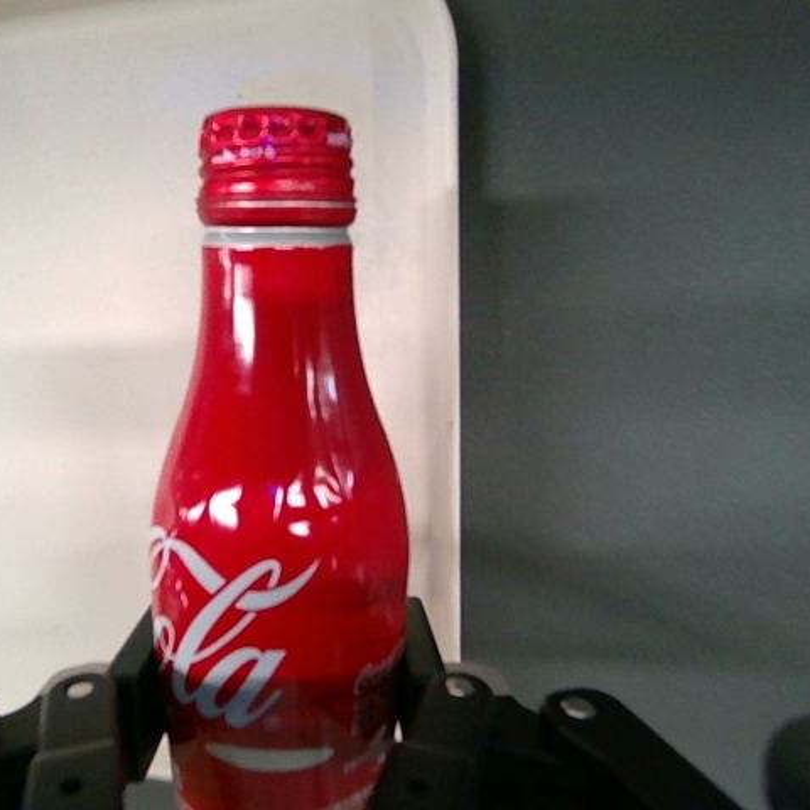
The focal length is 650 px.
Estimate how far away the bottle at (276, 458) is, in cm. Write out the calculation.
True size ≈ 3.7 cm
Edge pixels: (166, 458), (392, 458)
Size in the image = 392 − 166 = 226 px
Distance from the camera = focal length × true size / size in the image = 650 × 3.7 / 226 = 10.6 cm
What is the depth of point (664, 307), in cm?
17.9
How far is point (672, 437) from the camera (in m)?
0.185
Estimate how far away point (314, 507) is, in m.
0.099
